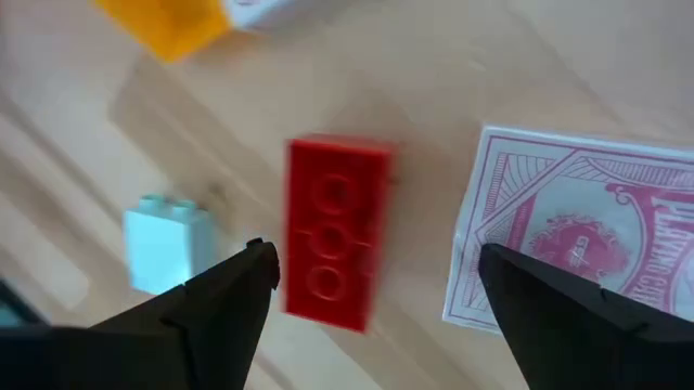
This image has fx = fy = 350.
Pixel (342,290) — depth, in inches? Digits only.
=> 4.7
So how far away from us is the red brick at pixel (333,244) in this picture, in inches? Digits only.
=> 4.6
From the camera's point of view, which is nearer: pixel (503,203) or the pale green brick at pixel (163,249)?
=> pixel (503,203)
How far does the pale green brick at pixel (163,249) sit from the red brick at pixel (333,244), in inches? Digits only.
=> 3.0
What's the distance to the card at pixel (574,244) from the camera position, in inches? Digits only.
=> 4.5
